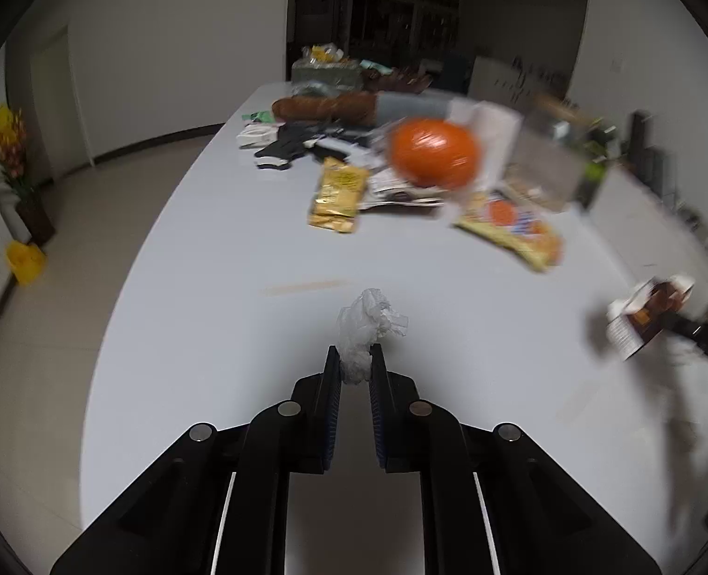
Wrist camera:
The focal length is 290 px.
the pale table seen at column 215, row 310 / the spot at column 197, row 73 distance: 287.2 centimeters.
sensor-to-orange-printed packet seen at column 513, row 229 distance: 24.4 centimeters.
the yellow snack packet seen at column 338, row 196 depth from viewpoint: 23.5 centimeters.
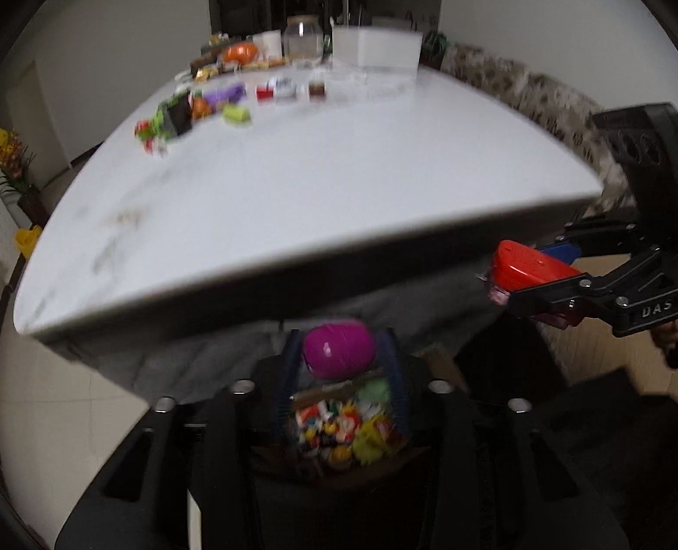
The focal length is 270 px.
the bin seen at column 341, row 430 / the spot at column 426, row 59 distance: 238.3 centimeters.
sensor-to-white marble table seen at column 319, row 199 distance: 17.5 centimeters.
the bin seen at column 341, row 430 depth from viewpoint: 55.3 centimeters.
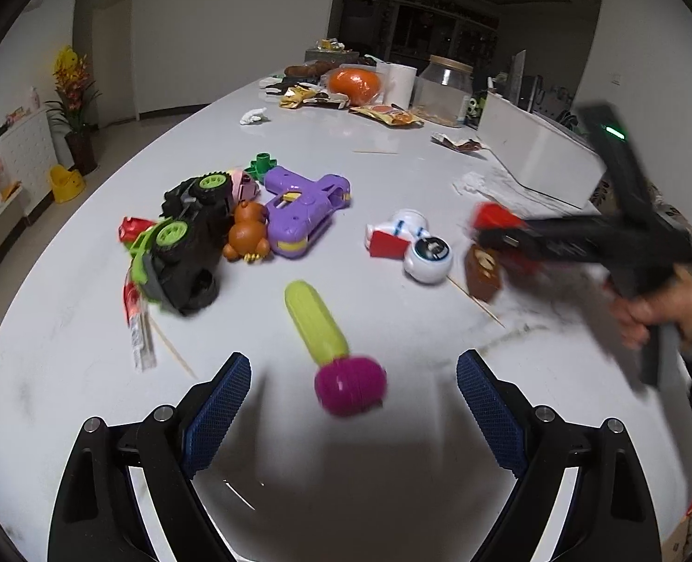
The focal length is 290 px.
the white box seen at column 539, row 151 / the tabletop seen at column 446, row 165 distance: 14.3 centimeters.
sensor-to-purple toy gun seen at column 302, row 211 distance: 18.9 centimeters.
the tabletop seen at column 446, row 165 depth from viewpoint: 34.1 centimeters.
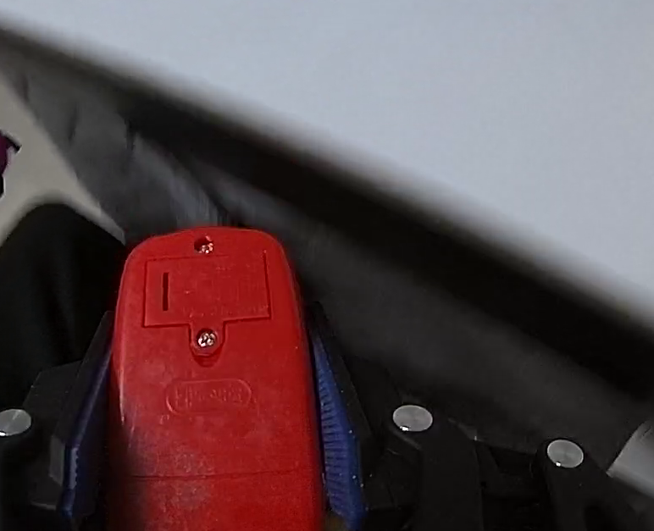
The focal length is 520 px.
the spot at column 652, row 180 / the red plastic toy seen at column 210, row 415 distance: 11.8 centimeters.
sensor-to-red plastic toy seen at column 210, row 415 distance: 8.6 centimeters.
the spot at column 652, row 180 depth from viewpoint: 11.5 centimeters.
